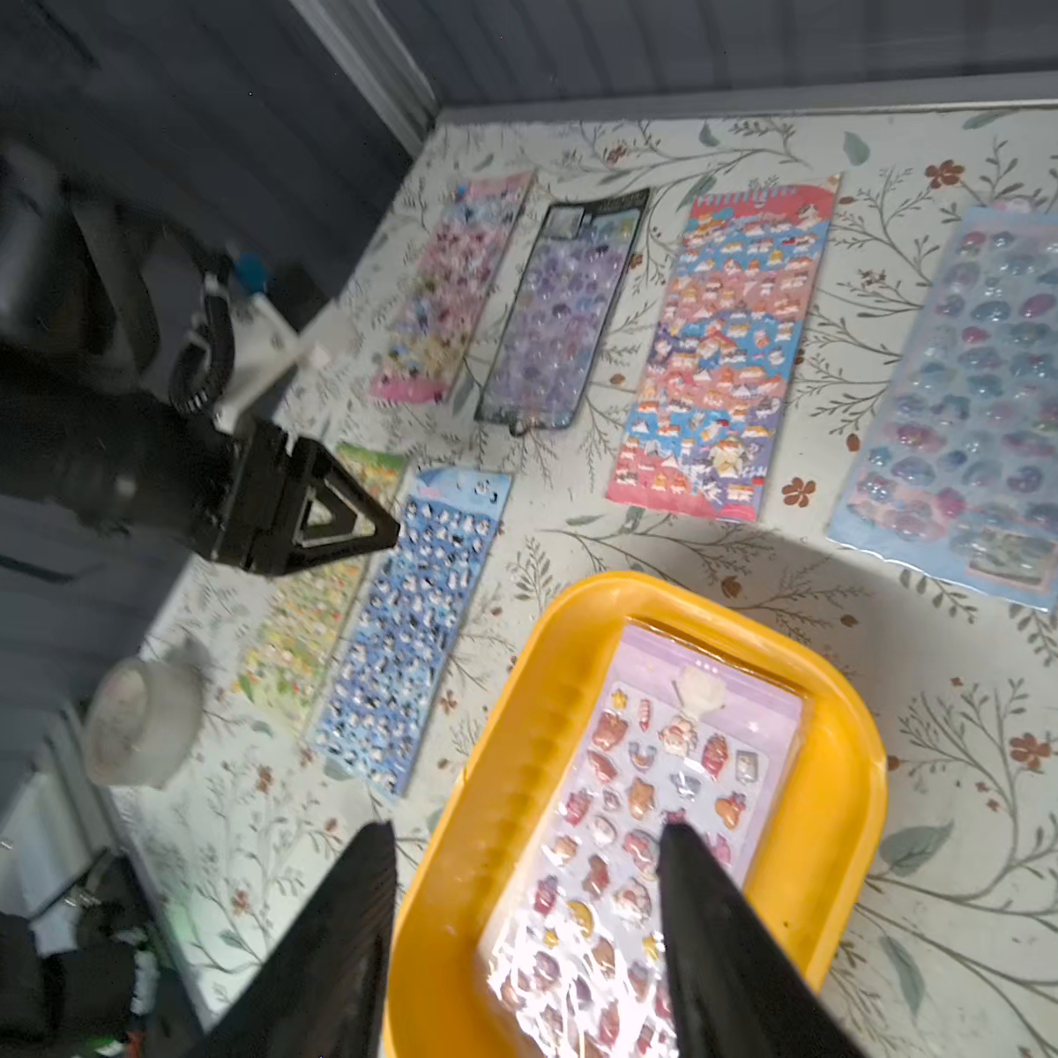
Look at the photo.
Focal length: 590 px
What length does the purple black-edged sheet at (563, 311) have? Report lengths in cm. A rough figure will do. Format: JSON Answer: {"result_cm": 19}
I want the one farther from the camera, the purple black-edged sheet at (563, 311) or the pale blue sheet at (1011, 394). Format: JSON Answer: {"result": "purple black-edged sheet"}
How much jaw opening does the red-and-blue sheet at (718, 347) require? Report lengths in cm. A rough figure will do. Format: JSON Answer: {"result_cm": 9}
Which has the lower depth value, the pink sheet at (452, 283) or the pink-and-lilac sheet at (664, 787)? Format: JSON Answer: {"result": "pink-and-lilac sheet"}
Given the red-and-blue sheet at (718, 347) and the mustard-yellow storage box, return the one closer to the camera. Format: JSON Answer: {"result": "mustard-yellow storage box"}
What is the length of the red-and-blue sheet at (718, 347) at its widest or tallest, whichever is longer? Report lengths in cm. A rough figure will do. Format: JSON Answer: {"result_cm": 22}
